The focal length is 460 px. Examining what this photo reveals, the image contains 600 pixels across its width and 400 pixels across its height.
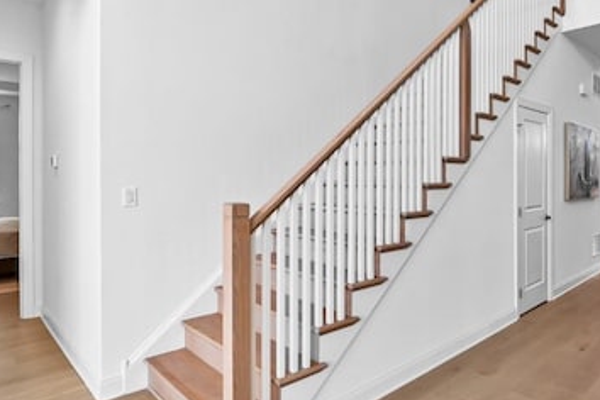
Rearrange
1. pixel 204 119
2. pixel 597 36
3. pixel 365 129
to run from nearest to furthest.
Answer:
pixel 365 129 → pixel 204 119 → pixel 597 36

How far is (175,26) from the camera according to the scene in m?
2.98

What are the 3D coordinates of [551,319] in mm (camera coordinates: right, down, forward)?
(2313, 1083, 4010)

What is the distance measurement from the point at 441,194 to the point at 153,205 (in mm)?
1908

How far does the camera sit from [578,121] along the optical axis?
5.09m

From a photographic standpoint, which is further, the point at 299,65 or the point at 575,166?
the point at 575,166

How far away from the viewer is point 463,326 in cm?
340

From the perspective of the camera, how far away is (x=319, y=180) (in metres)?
2.35

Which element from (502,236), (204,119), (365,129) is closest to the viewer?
(365,129)

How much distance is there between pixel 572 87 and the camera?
4916 mm

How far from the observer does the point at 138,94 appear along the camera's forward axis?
9.43 ft

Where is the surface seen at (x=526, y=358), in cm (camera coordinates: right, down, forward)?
(165, 114, 322)

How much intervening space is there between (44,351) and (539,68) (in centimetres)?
499

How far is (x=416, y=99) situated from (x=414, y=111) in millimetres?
83

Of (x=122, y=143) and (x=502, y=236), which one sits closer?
(x=122, y=143)

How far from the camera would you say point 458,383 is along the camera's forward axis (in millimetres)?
2872

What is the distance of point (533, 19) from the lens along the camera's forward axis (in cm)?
425

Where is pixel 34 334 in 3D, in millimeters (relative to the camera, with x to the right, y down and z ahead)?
(-2137, 1082, 4076)

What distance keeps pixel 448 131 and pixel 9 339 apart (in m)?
3.82

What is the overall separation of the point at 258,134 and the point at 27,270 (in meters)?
2.70

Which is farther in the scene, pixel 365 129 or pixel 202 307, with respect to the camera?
pixel 202 307

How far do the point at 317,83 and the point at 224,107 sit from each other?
0.93 meters

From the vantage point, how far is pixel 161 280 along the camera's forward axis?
3.03 meters
